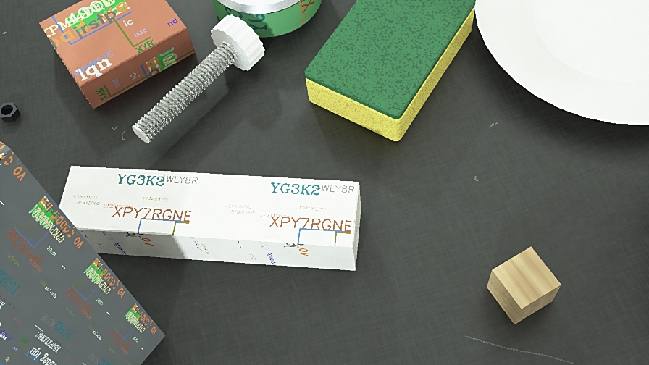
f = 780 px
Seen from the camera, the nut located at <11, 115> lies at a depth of 55.5 cm.
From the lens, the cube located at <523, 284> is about 44.4 cm away.
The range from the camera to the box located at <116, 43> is 55.0 cm.
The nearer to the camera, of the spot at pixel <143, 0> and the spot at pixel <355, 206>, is the spot at pixel <355, 206>.
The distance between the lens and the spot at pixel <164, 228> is 46.8 cm.
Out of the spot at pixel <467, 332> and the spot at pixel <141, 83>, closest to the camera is the spot at pixel <467, 332>.
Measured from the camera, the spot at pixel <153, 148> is 54.1 cm away.
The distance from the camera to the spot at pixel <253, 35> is 54.1 cm.
